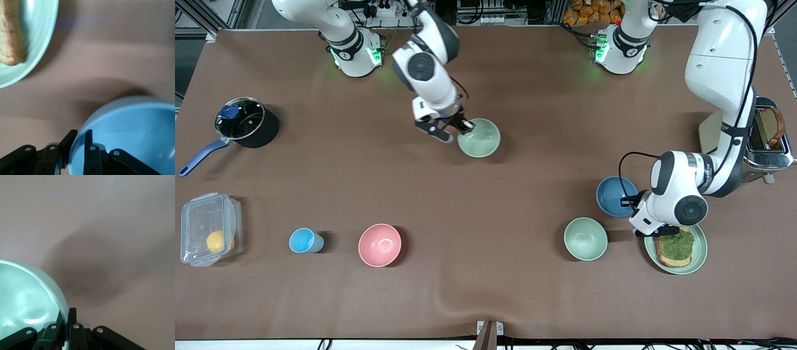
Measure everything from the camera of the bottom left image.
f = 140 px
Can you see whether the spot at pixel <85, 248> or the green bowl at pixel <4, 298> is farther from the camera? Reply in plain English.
Of the spot at pixel <85, 248> and the green bowl at pixel <4, 298>, the one farther from the camera is the spot at pixel <85, 248>.
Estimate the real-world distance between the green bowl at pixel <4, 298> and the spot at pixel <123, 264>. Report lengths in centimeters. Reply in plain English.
A straight line from the green bowl at pixel <4, 298> to the spot at pixel <123, 264> would be 18.6 cm long.
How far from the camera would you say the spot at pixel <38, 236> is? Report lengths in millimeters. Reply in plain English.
The distance from the camera to the spot at pixel <38, 236> is 242 mm.
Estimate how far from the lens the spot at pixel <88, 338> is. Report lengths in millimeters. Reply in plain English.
The z-distance from the camera to the spot at pixel <88, 338> is 107 mm.
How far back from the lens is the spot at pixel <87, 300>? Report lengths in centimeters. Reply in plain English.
The camera sees the spot at pixel <87, 300> at a depth of 26.5 cm.
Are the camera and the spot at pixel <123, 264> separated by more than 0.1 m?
yes
